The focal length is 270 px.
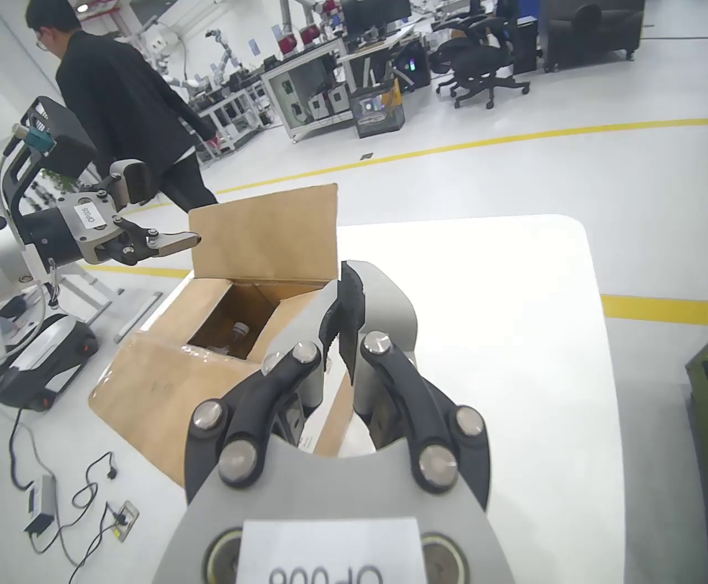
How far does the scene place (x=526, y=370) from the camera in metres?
0.322

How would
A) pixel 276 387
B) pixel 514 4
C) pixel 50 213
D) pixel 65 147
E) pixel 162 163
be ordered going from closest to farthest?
pixel 276 387, pixel 65 147, pixel 50 213, pixel 162 163, pixel 514 4

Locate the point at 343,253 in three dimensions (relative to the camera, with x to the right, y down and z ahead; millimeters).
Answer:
(-2, -64, 614)

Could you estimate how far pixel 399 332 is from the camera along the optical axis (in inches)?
3.83

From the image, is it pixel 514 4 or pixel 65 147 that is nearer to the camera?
pixel 65 147

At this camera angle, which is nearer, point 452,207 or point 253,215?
point 253,215

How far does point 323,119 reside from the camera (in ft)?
10.558

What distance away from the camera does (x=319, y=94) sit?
120.43 inches

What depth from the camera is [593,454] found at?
0.244 m

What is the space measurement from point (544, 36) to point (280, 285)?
3429 millimetres

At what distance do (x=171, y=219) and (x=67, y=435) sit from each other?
2553 mm

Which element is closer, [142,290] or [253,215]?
[253,215]

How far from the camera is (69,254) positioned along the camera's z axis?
0.815 feet

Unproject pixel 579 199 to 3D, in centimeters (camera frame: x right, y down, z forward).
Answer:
(118.5, -40.9, 124.4)

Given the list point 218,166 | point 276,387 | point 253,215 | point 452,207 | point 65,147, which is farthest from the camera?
point 218,166

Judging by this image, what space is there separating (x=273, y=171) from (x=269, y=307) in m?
3.054

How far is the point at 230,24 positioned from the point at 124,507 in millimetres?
6358

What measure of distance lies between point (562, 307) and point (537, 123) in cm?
221.8

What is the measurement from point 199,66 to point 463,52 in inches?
183.19

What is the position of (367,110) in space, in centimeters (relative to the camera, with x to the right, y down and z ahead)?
(24.4, -172.7, 262.8)

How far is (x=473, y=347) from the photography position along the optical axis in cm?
36.6

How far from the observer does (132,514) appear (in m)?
0.978

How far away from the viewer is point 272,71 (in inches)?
119.27
